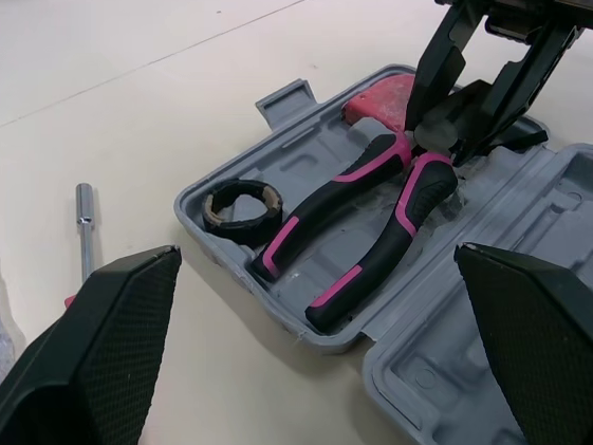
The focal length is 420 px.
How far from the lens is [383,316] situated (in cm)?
17.7

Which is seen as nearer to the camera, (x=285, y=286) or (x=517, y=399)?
(x=517, y=399)

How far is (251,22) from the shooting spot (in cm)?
42.1

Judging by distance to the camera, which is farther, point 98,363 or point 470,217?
point 470,217

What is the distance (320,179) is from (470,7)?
0.115m

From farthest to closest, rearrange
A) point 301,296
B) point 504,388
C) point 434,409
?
point 301,296 → point 434,409 → point 504,388

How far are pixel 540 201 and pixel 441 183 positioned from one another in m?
0.064

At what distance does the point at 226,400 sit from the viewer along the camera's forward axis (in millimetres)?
167

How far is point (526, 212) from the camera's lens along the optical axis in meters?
0.214

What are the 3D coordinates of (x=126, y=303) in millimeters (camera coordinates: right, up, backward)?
(-29, -14, -68)

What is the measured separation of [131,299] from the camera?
7.1cm

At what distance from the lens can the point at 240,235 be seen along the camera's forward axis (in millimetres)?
211

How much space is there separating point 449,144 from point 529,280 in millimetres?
150

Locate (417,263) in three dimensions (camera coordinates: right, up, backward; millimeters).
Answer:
(56, -19, -194)

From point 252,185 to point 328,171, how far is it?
0.148ft

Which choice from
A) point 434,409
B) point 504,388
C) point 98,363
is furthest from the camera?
point 434,409

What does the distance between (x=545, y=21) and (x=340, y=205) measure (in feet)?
0.411

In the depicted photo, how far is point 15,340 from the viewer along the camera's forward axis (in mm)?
192

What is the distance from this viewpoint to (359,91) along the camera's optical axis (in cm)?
28.6

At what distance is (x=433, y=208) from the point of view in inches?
8.67

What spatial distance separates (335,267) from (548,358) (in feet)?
0.436

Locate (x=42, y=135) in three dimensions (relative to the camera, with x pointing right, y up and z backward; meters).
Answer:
(-0.195, 0.066, -0.311)

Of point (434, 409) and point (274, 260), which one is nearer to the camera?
point (434, 409)
